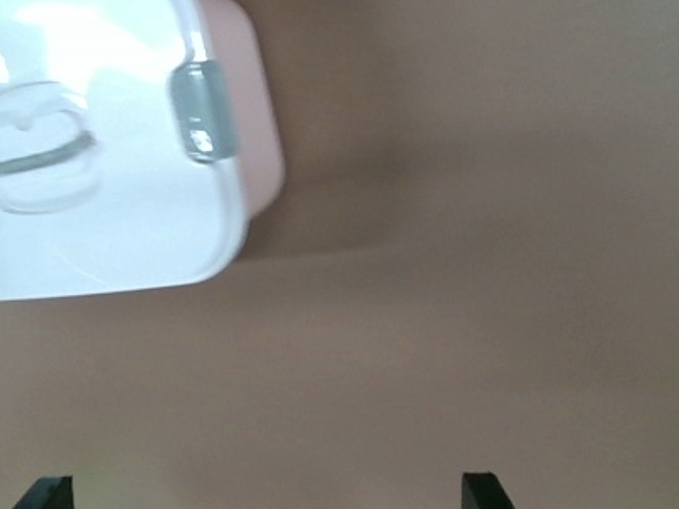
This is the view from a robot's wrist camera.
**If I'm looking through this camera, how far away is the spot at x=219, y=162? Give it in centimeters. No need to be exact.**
44 cm.

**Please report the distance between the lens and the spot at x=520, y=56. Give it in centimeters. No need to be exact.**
50 cm.

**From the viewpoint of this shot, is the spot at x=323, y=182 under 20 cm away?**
No.

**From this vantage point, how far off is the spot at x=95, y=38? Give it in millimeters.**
443 mm.

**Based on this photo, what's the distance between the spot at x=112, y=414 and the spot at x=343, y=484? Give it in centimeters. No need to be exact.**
29 cm.

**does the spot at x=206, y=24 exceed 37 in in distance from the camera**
No.

